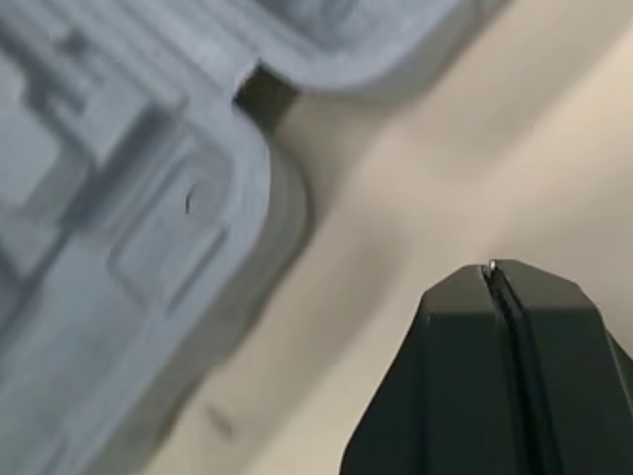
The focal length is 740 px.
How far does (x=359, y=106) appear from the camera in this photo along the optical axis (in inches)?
4.84

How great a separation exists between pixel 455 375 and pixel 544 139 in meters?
0.064

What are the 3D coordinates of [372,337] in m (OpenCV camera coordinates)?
(0.009, 0.016, 0.124)

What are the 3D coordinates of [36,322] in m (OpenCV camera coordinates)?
(-0.049, 0.015, 0.140)

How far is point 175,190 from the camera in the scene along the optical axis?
5.18 inches

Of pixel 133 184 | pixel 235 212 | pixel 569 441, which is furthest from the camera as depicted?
pixel 133 184

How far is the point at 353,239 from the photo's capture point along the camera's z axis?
0.126 metres

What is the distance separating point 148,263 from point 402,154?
1.86 inches

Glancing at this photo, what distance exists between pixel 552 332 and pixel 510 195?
2.07 inches

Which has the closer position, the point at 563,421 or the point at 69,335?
the point at 563,421

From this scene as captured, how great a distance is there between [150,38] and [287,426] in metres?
0.071

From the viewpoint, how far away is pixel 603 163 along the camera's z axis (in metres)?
0.115

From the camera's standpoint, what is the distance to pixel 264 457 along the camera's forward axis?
0.129 meters

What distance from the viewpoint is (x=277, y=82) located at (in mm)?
128

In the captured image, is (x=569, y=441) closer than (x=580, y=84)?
Yes

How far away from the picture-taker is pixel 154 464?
0.450 ft

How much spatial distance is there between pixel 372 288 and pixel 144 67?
2.16 inches

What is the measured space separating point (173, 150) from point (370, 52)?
0.137 feet

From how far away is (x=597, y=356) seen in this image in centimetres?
6.8

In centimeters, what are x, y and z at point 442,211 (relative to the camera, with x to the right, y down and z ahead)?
(2.1, -0.4, 12.2)

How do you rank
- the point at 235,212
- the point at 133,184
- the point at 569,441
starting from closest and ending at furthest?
the point at 569,441, the point at 235,212, the point at 133,184

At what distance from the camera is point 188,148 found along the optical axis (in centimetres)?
13.2

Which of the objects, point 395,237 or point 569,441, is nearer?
point 569,441
